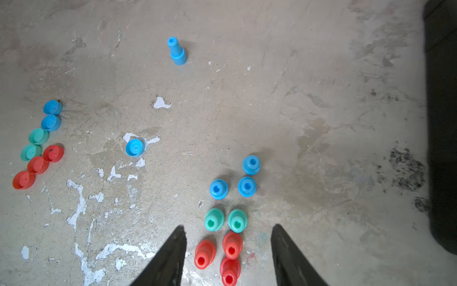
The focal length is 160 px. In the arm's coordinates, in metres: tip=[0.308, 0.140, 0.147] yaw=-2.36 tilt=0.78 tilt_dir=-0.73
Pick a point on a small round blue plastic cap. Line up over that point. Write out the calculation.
Small round blue plastic cap: pixel (135, 145)
Going straight down, the gripper lands at: (232, 215)
Gap right in the picture ~ -0.156 m
Gap up in the picture ~ 0.091 m
Picture right, in the arm's axes = (cos(yaw), sin(yaw)) = (cos(-2.36), sin(-2.36)) = (-0.710, -0.704)
Picture up, in the arm's axes = (-sin(yaw), cos(yaw)) = (0.704, -0.710)
Move = gap right * picture right + gap up * picture up = -0.156 * (-0.710, -0.704) + 0.091 * (0.704, -0.710) = (0.175, 0.045) m
Target = tip + move = (0.308, 0.140) + (0.175, 0.045) = (0.483, 0.185) m
Length of the move = sqrt(0.175**2 + 0.045**2) = 0.181 m
Lined up before the move (within 0.02 m)? 0.181 >= 0.02, so no
